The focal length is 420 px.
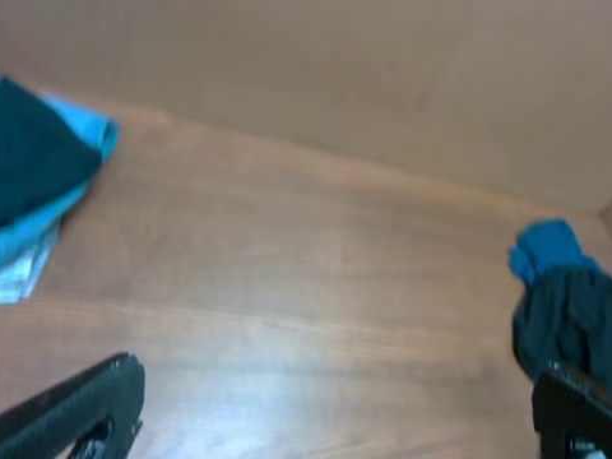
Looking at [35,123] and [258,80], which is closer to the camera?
[35,123]

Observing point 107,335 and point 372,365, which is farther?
point 372,365

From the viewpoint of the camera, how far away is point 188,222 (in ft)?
2.17

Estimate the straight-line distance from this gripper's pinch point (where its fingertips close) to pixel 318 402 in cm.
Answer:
51.7

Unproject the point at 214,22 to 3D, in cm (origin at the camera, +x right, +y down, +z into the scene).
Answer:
(-13.7, -31.4, 63.9)

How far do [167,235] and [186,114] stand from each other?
0.855 feet

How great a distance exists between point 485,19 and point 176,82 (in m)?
0.52

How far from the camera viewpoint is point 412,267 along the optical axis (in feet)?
2.48

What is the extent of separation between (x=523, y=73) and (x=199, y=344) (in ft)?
2.31

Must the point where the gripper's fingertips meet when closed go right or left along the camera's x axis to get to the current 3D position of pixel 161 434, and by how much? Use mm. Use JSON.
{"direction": "left", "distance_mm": 176}

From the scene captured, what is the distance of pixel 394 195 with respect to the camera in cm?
84.7

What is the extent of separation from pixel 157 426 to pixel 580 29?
2.816ft

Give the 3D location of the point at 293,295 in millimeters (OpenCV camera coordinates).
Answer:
(-18, 102, 649)

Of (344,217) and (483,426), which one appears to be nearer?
(483,426)

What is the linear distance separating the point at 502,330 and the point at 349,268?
0.32m

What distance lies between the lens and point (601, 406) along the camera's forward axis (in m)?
0.07

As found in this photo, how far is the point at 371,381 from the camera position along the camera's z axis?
1.997ft

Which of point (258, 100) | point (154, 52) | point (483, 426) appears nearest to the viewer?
point (483, 426)

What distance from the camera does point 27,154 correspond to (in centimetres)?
51.0

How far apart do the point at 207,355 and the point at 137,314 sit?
10.6cm

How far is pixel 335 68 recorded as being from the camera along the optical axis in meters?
0.70

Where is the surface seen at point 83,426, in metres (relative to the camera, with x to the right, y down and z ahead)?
(-0.040, 0.036, 0.078)

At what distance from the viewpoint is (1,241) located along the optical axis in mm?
470

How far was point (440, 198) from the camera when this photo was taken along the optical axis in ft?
2.92

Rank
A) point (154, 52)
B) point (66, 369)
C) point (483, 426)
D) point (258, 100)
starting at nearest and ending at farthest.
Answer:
point (66, 369), point (483, 426), point (154, 52), point (258, 100)

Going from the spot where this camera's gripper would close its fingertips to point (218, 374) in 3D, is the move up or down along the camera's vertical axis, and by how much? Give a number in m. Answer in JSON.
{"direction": "down", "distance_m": 0.155}

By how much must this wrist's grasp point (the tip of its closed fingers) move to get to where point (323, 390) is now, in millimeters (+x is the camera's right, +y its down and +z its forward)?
(17, 192, 485)
